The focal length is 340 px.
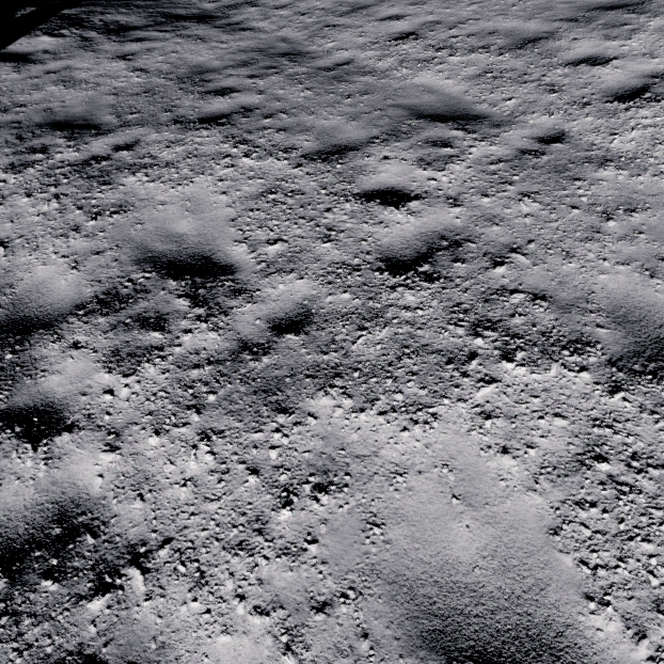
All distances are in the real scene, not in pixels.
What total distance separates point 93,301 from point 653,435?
505 cm

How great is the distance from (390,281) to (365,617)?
2.64 meters

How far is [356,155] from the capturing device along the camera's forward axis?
4.50 metres

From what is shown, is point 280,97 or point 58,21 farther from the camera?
point 58,21

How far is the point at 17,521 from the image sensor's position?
2537 mm

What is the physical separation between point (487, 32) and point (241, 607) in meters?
8.73

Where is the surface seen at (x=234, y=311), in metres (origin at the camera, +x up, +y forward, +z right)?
(0.21, 3.39, -0.97)

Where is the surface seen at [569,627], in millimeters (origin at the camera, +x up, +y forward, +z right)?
(-1729, 2005, 1391)

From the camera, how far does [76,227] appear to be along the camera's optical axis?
165 inches

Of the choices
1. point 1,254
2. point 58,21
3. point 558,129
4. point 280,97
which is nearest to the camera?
point 1,254

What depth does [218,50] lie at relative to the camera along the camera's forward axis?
7218mm

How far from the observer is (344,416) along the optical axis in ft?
8.94

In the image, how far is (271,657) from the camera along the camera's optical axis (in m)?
2.07

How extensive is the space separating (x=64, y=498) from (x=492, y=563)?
10.2 ft

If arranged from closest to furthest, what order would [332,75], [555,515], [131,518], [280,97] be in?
[555,515] < [131,518] < [280,97] < [332,75]

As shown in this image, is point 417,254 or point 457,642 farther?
point 417,254

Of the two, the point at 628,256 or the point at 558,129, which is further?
the point at 558,129

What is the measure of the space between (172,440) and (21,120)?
6.72 meters

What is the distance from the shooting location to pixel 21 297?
12.1ft

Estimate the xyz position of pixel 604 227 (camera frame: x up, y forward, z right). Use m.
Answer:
(1.06, 3.48, 2.78)

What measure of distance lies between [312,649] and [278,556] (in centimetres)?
53

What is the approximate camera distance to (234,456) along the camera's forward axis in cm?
266

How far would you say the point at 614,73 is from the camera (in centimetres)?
483
